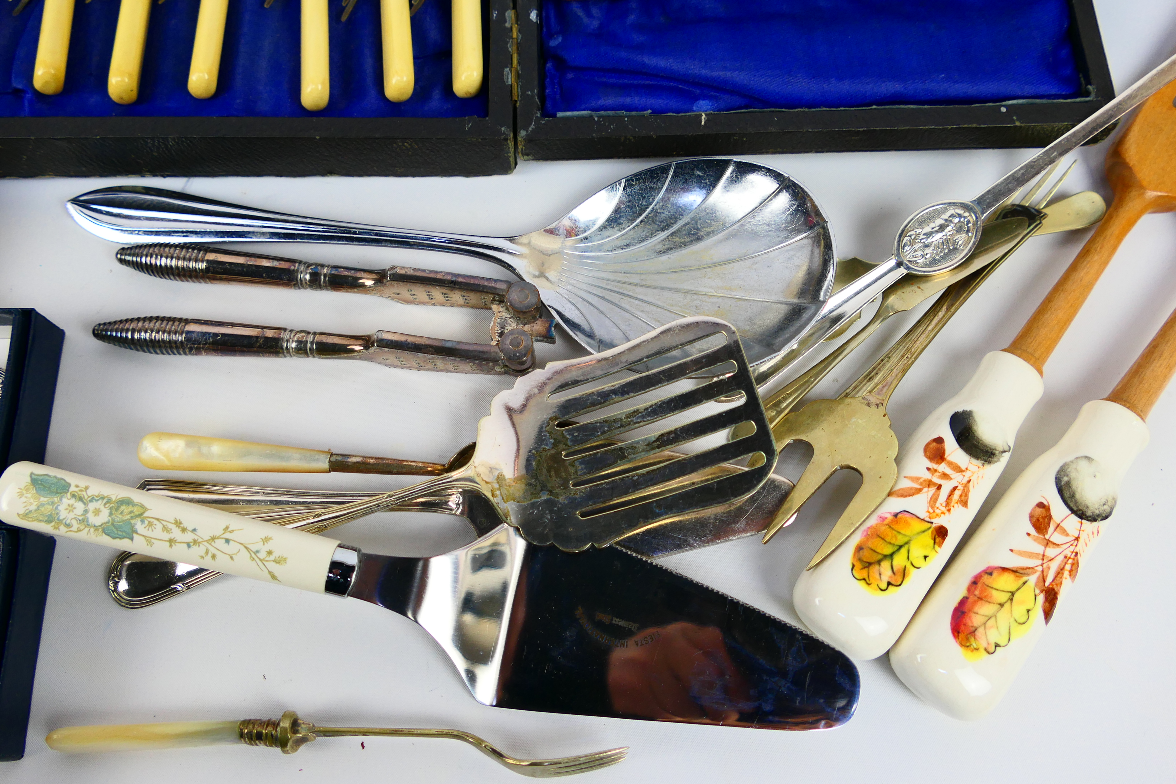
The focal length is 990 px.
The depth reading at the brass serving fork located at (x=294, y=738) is 0.276 meters.
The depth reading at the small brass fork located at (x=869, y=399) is 0.300 meters.
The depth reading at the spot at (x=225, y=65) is 0.340 meters.
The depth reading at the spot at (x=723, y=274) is 0.327 meters.
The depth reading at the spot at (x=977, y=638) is 0.272 meters.
